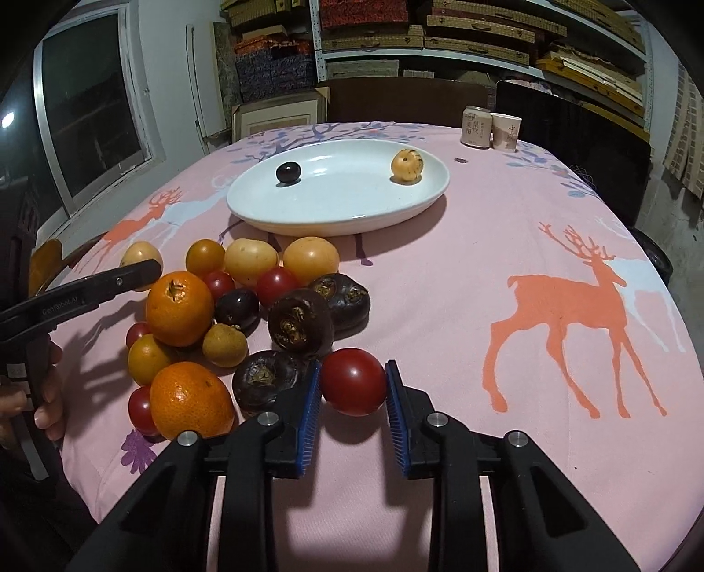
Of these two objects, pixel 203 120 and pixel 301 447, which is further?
pixel 203 120

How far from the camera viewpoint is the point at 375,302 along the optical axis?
18.9 centimetres

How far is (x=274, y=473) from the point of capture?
2.36 inches

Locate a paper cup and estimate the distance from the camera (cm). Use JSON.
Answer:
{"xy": [505, 131], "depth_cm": 42.3}

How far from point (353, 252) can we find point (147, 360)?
7.05 inches

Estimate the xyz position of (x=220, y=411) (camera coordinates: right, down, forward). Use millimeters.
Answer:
(-63, 53, 110)

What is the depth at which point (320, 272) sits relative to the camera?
19.0 cm

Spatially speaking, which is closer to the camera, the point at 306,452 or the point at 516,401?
the point at 306,452

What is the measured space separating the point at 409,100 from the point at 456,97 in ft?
0.79

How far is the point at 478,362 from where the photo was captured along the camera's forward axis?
14.8 centimetres

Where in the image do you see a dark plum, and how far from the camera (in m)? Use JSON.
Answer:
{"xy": [288, 172], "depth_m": 0.313}

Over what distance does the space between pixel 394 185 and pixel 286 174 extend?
138mm

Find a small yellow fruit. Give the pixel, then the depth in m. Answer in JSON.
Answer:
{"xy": [408, 165], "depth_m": 0.289}

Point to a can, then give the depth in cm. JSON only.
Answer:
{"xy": [476, 128], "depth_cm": 43.5}

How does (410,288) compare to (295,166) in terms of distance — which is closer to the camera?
(410,288)

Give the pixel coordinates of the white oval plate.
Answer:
[352, 216]

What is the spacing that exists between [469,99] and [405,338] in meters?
1.40

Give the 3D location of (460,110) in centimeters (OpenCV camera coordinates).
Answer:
(53.0, -94.3, 102.6)

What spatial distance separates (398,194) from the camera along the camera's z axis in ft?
0.94

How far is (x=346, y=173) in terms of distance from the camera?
343 millimetres

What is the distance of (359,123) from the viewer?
621 mm

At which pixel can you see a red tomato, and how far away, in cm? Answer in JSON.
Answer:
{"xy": [353, 381], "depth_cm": 10.5}

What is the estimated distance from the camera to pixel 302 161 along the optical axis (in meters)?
0.36
